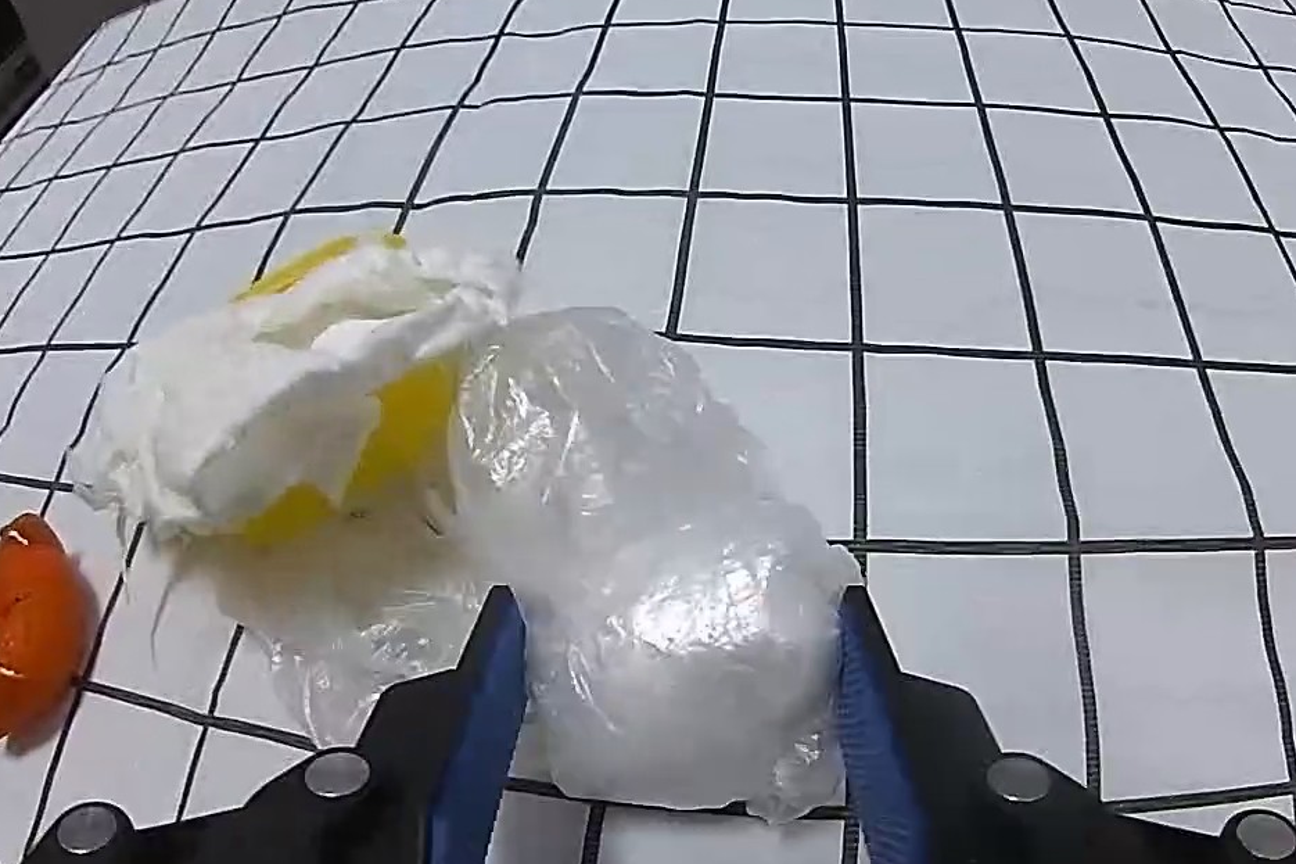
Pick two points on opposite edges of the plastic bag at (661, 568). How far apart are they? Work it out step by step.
Actual span ≈ 8.0 cm
Endpoints: (559, 313), (761, 816)
Span in the image = √((761 - 559)² + (816 - 313)²) = 542 px
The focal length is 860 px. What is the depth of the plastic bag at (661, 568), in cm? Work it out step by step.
Depth = focal length × actual span / span in the image = 860 × 8.0 / 542 = 12.7 cm
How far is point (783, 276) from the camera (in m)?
0.186
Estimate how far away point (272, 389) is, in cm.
11.0
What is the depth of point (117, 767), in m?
0.130
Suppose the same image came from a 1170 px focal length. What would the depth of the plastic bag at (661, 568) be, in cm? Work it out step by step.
Depth = focal length × actual span / span in the image = 1170 × 8.0 / 542 = 17.3 cm
